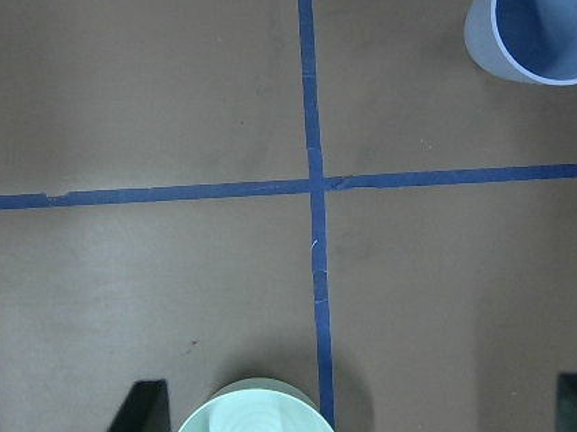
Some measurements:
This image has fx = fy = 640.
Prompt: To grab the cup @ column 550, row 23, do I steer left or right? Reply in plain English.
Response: To grasp the cup @ column 550, row 23, the jaws have to slide right.

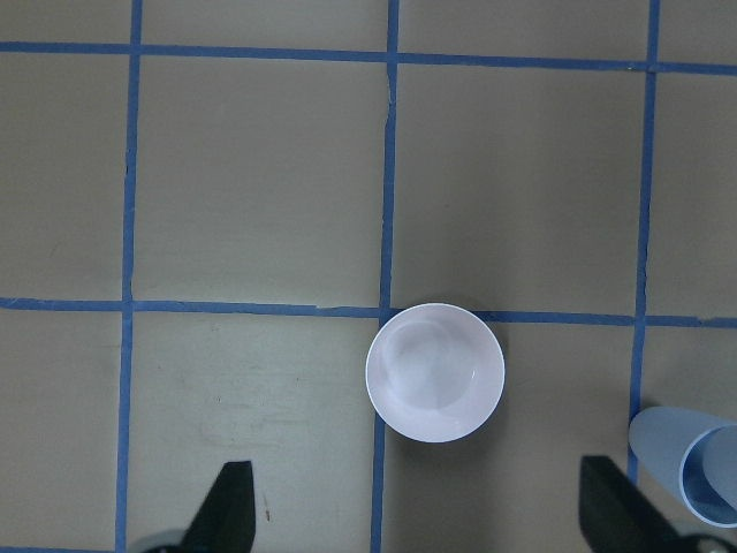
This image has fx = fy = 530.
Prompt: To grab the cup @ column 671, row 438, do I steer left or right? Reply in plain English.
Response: To grasp the cup @ column 671, row 438, the jaws have to slide right.

